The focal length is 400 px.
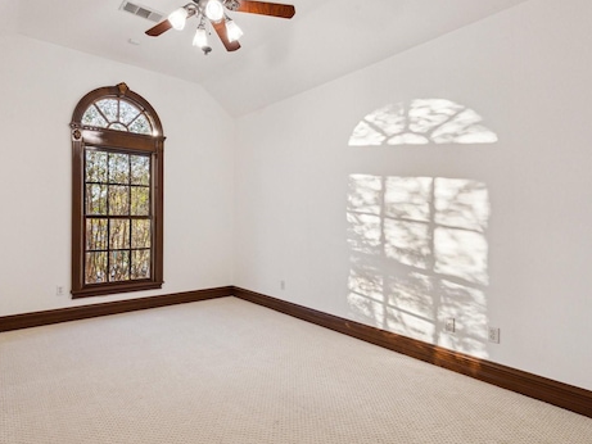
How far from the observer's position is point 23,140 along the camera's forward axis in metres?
3.97

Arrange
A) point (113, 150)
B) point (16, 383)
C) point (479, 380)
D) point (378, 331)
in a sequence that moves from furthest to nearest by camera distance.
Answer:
point (113, 150)
point (378, 331)
point (479, 380)
point (16, 383)

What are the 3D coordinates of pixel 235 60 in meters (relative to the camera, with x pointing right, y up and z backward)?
(-0.72, 1.90, -4.71)

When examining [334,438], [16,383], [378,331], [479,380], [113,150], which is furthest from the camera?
[113,150]

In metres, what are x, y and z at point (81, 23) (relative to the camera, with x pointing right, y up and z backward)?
(-2.07, 1.91, -3.68)

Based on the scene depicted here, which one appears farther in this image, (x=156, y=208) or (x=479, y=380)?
(x=156, y=208)

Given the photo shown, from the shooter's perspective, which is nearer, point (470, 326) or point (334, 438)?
point (334, 438)

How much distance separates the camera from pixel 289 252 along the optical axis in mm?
5002

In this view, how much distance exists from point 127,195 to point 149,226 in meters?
0.49

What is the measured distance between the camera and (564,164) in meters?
2.90

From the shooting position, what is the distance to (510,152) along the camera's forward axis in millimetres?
3136

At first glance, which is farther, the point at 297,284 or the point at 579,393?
the point at 297,284

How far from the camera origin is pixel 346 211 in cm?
432

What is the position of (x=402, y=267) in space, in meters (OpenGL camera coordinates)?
(0.95, -0.41, -3.79)

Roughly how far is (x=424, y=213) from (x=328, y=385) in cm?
165

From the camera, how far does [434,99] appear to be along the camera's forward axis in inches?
141

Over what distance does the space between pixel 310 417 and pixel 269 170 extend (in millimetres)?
3397

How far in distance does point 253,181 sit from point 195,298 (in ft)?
5.88

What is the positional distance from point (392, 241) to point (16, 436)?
3174 millimetres

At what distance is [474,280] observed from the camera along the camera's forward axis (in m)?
3.31

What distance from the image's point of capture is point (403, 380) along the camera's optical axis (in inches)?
125

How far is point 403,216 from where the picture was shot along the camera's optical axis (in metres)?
3.78

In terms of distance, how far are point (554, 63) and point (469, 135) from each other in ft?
2.25
